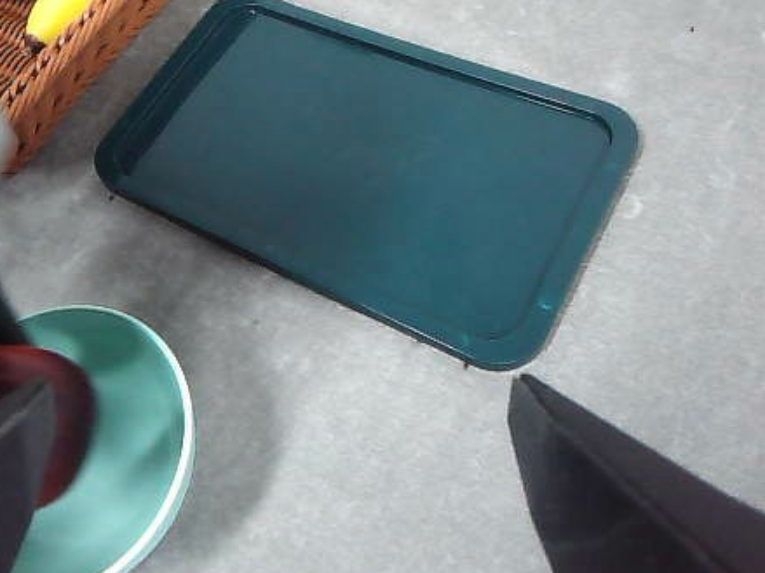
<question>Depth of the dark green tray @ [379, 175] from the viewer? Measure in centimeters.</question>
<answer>42.0</answer>
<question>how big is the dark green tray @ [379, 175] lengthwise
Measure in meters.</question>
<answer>0.270</answer>
